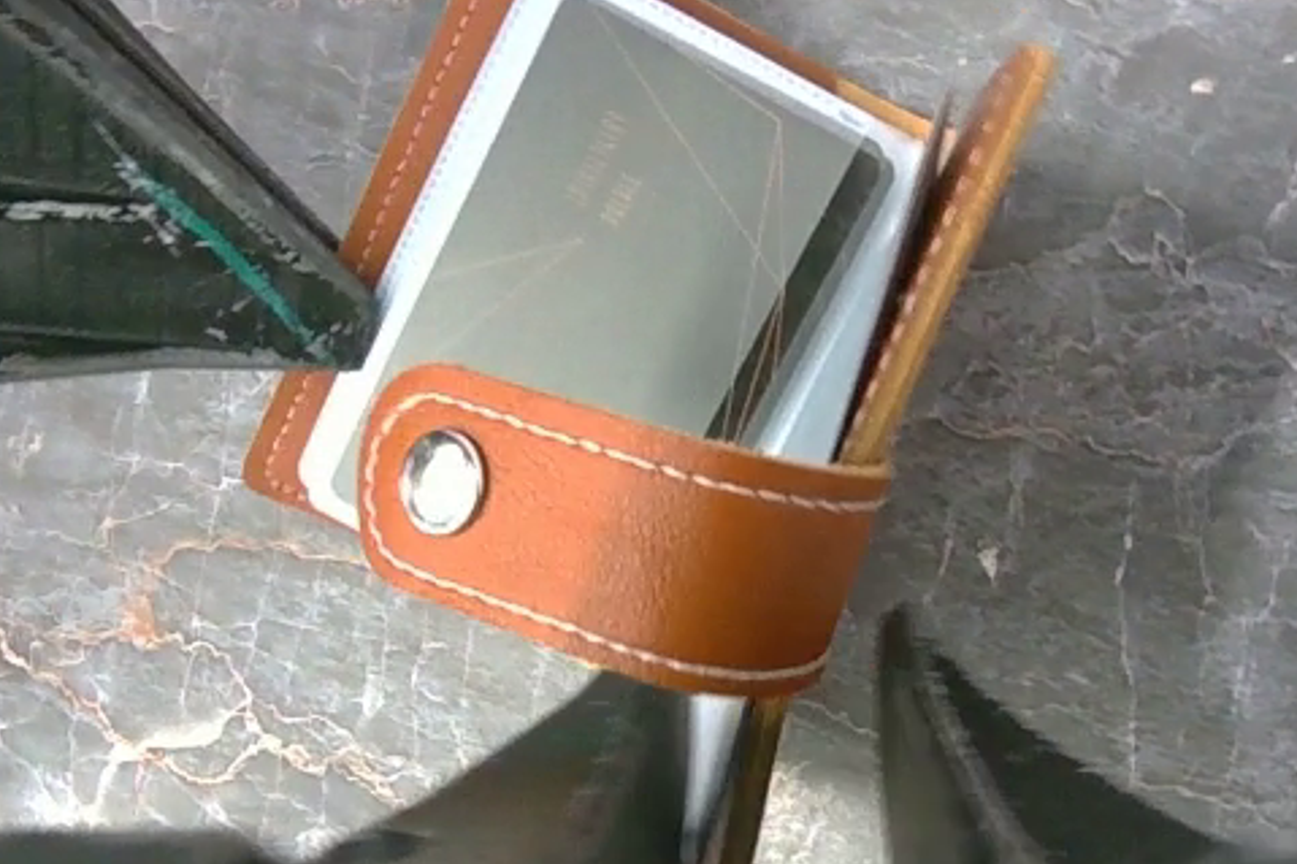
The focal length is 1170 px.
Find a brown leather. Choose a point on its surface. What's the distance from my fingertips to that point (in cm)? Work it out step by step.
Where the fingertips would meet: pixel (785, 626), depth ≈ 15.0 cm
Brown leather: pixel (656, 545), depth ≈ 10.1 cm
Forward = object depth − fingertip depth = 10.1 − 15.0 = -4.9 cm
Right of the fingertips ≈ -1.1 cm
Down from the fingertips ≈ -1.2 cm
Straight-line distance = √(forward² + right² + down²) = √((-4.9)² + (-1.1)² + (-1.2)²) = 5.2 cm
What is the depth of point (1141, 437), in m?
0.168
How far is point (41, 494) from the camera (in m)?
0.259
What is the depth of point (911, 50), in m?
0.187
